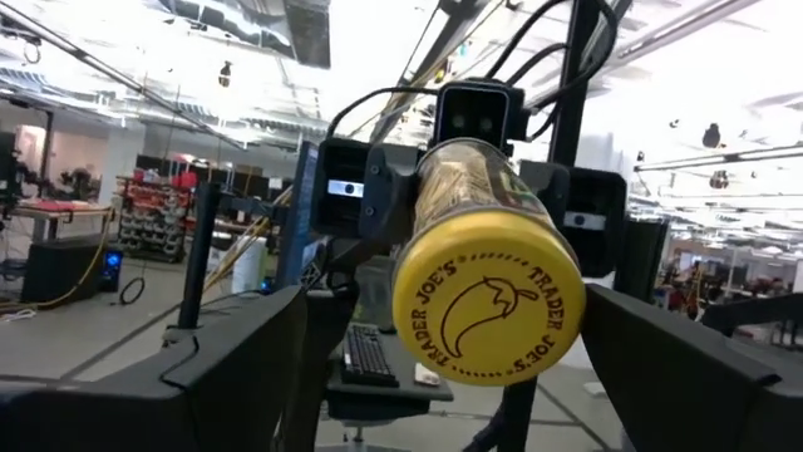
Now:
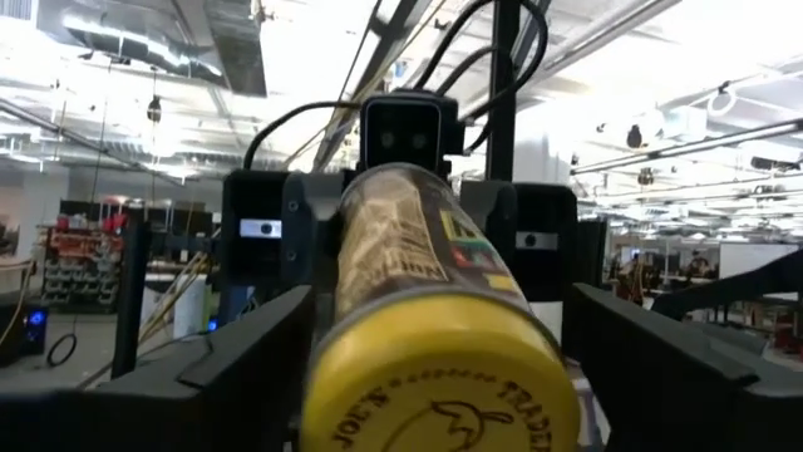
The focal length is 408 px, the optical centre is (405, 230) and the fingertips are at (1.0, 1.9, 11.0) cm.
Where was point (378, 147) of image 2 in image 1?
[449, 127]
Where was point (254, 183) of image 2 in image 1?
[343, 149]
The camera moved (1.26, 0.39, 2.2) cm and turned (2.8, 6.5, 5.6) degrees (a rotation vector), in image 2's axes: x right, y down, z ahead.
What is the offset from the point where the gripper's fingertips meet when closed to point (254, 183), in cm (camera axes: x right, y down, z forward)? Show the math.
Same point in image 1: (343, 149)
Lens distortion: small
Without the rotation = (343, 149) rotated by (-2.8, -6.5, -5.6) degrees = (289, 177)
Shift in x = 289 - 254 = 35 px
Pixels from centre = 289 - 405 = -116 px
Depth = (focal length * move right - pixels from centre * move ahead) / shift = (408 * 1.26 - (-116) * 2.2) / 35 = (514.08 - (-255.2)) / 35 = 769.28 / 35 = 22.0 cm
Right of the camera = (x - centre x) * depth / focal length = (254 - 405) * 22.0 / 408 = -8.1 cm
Down from the camera = (y - centre y) * depth / focal length = (183 - 230) * 22.0 / 408 = -2.5 cm
Offset = (right, down, depth) - fingertips = (-8.1, -2.5, 22.0) - (1.0, 1.9, 11.0) = (-9.1, -4.4, 11.0) cm
Is that point where the fingertips would close? no
